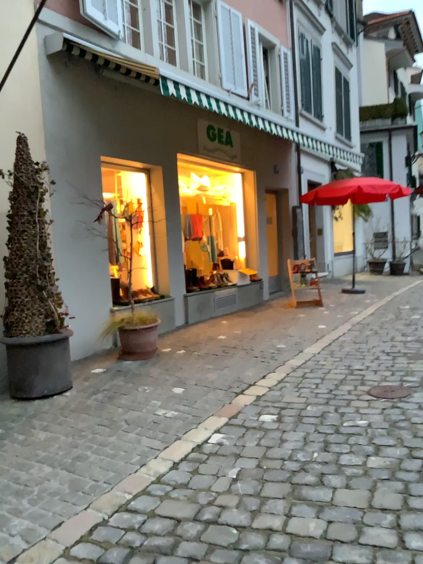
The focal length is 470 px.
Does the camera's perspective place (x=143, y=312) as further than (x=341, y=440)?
Yes

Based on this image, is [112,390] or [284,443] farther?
[112,390]

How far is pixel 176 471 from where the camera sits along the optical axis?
2.62 m

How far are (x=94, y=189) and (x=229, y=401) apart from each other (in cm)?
262

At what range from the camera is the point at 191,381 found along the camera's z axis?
13.3ft

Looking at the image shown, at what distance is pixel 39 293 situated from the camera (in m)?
3.90

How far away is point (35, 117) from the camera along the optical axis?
4.45 m

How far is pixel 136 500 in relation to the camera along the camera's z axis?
237 cm

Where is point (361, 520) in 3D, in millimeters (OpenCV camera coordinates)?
(652, 1055, 2021)

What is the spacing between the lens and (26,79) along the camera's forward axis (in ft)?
14.3

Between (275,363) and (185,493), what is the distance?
2220mm

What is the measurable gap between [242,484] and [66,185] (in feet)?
11.3

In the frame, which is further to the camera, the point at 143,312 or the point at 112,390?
the point at 143,312

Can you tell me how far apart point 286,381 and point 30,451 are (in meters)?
2.09

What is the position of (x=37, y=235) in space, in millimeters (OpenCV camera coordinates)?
(-1436, -332, 3879)

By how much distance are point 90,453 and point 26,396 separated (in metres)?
1.25

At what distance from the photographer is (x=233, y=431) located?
307cm

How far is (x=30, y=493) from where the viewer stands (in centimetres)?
246

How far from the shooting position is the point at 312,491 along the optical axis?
228cm

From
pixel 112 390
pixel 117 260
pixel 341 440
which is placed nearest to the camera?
pixel 341 440

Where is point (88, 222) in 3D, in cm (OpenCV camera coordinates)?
(-127, -55, 486)

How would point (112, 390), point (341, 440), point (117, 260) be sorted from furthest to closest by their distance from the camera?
point (117, 260) → point (112, 390) → point (341, 440)

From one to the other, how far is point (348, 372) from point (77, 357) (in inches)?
109
